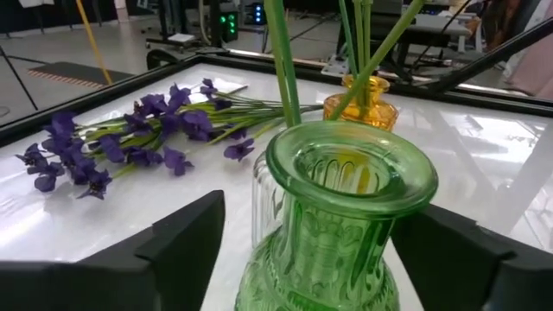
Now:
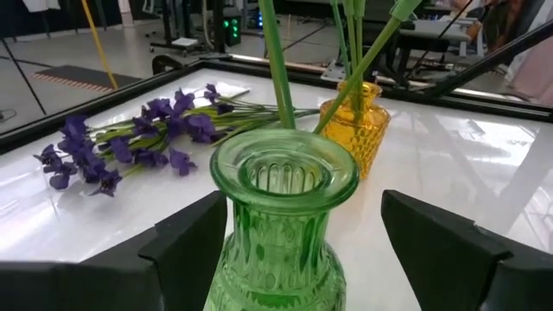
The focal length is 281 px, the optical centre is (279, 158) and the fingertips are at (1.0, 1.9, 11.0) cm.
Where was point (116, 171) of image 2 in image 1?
[105, 172]
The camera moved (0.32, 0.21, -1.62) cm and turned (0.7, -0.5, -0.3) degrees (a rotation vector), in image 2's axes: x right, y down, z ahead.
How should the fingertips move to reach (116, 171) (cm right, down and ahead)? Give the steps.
In image 1: (105, 172)
Lens distortion: small
Corrected for the turn = (105, 172) rotated by (-0.7, 0.5, 0.3) degrees = (108, 174)
Shift in x = 108 - 116 = -8 px, too small to triangulate
Depth by eye ≈ 25.6 cm
Right of the camera ≈ -15.0 cm
Down from the camera ≈ 1.2 cm
From the fingertips = (right, down, depth) - fingertips = (-15.0, 1.2, 25.6) - (1.0, 1.9, 11.0) = (-16.0, -0.7, 14.6) cm
Would the fingertips close on that exact spot? no
